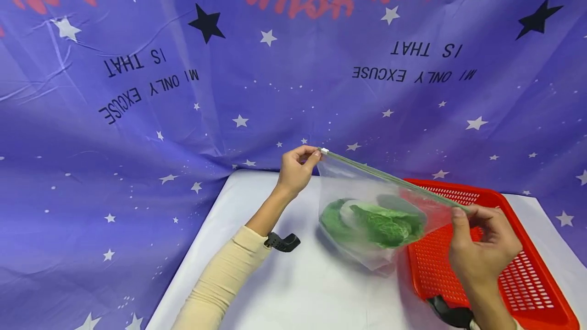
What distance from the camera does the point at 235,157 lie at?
71.9 cm

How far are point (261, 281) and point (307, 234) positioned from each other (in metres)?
0.17

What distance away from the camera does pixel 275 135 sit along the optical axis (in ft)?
2.12

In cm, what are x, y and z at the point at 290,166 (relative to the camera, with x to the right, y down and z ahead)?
(-0.8, 0.2, 40.8)

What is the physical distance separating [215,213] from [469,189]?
2.434 feet

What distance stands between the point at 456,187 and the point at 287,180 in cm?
52.8

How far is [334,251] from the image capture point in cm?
56.6

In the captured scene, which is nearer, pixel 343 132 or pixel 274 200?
pixel 274 200

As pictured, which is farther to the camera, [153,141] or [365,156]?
[365,156]

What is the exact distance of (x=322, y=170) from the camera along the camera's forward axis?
17.97 inches

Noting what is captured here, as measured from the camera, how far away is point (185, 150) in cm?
56.3

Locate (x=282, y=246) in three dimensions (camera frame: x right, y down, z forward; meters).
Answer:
(-0.022, 0.165, 0.396)

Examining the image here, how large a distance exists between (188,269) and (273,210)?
1.102 feet

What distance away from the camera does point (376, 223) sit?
1.288 ft

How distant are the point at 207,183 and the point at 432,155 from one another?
71.7 centimetres

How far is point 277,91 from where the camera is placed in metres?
0.52

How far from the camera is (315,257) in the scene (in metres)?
0.56

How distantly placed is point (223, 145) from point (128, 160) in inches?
10.84

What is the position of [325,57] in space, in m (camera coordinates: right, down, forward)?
(0.068, -0.262, 0.469)

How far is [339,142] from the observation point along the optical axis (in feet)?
2.11

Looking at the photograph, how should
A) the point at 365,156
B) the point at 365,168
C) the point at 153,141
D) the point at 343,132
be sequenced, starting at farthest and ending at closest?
the point at 365,156, the point at 343,132, the point at 153,141, the point at 365,168

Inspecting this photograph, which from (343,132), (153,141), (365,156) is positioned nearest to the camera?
(153,141)
